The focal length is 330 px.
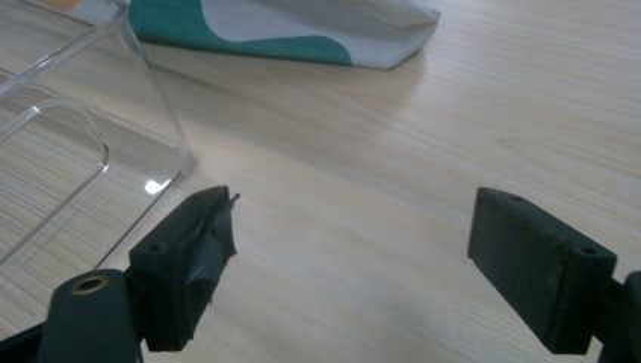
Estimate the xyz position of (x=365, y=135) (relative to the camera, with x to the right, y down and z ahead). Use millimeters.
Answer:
(25, -26, 184)

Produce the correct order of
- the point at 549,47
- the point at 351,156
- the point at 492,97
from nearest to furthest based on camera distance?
the point at 351,156 → the point at 492,97 → the point at 549,47

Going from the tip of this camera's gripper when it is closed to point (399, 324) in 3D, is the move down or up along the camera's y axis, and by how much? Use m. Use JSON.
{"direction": "down", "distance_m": 0.051}

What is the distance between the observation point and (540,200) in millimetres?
162

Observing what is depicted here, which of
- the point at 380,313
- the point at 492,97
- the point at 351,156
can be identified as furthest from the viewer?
the point at 492,97

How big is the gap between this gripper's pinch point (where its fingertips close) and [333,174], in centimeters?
5.7

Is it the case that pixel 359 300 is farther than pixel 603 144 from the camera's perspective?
No

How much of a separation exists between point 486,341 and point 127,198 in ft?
0.567

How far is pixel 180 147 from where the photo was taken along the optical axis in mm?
183

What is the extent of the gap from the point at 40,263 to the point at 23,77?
144 millimetres

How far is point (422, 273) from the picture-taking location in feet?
0.459

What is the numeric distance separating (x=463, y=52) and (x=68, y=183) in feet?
0.824

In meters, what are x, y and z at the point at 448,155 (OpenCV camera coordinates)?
(0.069, -0.014, 0.176)

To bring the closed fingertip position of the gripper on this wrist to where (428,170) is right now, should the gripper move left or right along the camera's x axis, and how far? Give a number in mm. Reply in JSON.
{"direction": "right", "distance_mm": 47}

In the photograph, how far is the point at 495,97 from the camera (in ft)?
0.654

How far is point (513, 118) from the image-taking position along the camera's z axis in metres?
0.190

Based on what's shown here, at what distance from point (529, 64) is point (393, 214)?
0.153 m

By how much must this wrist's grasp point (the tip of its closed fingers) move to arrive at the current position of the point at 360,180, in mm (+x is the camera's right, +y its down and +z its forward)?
(12, -7, 54)

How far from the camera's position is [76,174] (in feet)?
0.561

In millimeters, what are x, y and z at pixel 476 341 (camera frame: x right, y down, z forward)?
(62, 63, 128)

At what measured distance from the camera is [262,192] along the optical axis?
163mm

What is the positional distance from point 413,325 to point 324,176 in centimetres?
7.9

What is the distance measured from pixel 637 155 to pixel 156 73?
11.41 inches

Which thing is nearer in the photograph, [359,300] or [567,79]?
[359,300]

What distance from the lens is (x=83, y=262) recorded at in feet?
0.492

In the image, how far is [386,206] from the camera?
0.518 feet
